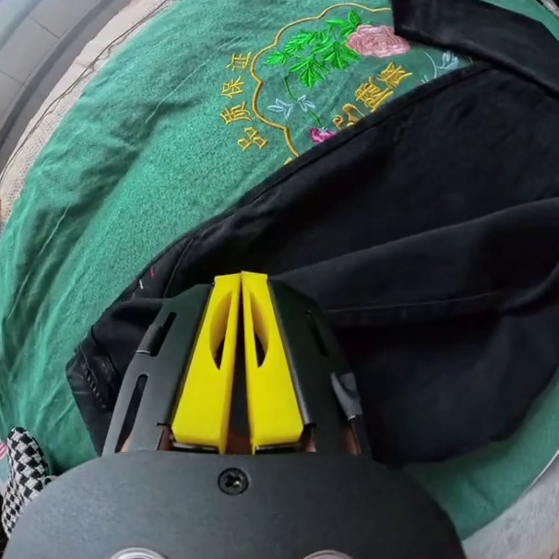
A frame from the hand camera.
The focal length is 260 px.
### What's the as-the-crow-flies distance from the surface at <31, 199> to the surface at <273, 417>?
437 mm

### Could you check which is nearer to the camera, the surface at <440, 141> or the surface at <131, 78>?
the surface at <440, 141>

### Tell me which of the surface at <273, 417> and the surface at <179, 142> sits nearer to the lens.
the surface at <273, 417>

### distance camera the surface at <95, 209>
259 mm

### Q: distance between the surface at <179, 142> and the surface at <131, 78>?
142 mm

